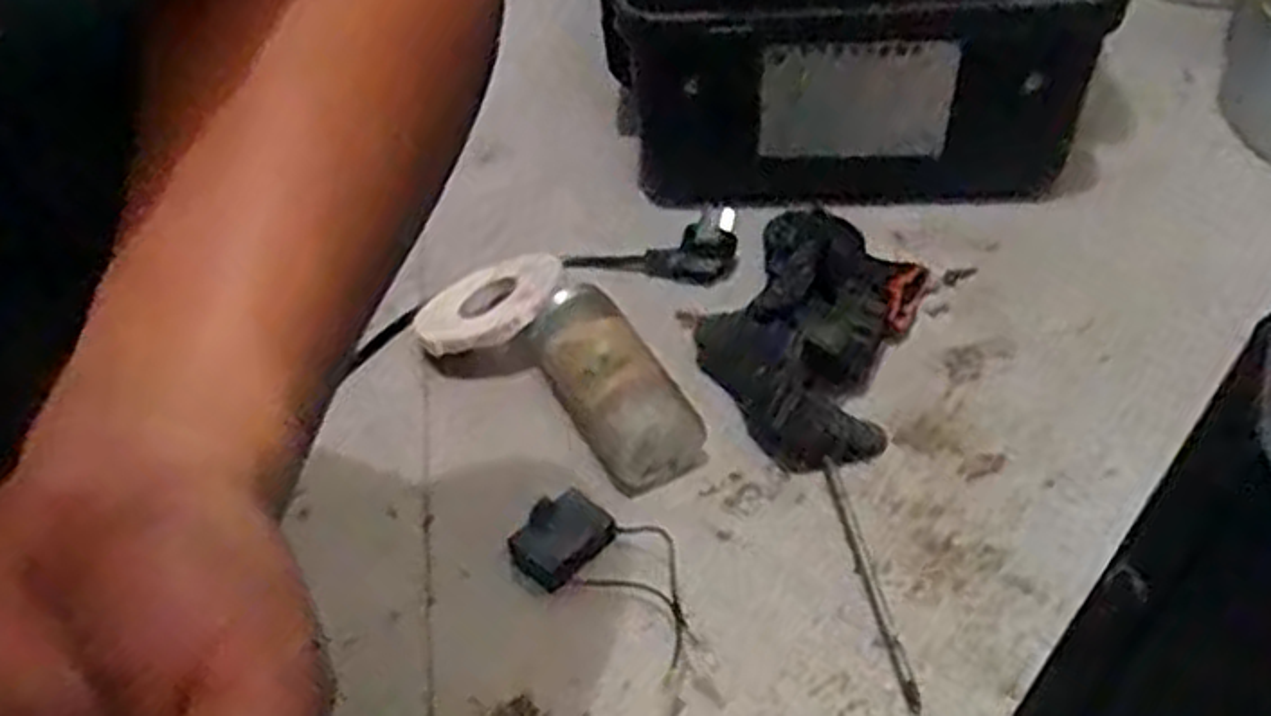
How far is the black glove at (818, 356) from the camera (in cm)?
70.2
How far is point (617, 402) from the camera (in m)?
0.639
